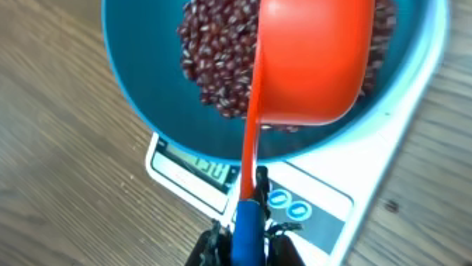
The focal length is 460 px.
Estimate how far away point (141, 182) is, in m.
0.349
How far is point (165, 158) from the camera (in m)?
0.322
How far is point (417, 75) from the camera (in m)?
0.250
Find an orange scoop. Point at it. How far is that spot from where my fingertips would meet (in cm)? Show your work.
Where the fingertips would meet: at (259, 257), depth ≈ 9.5 cm
Orange scoop: at (315, 16), depth ≈ 11.3 cm
Ahead = object depth - fingertip depth = 11.3 - 9.5 = 1.8 cm
Right of the fingertips ≈ 1.4 cm
Down from the fingertips ≈ -5.3 cm
Distance = sqrt(ahead^2 + right^2 + down^2) = sqrt(1.8^2 + 1.4^2 + (-5.3)^2) = 5.8 cm
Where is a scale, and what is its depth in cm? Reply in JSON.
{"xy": [325, 182], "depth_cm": 26.9}
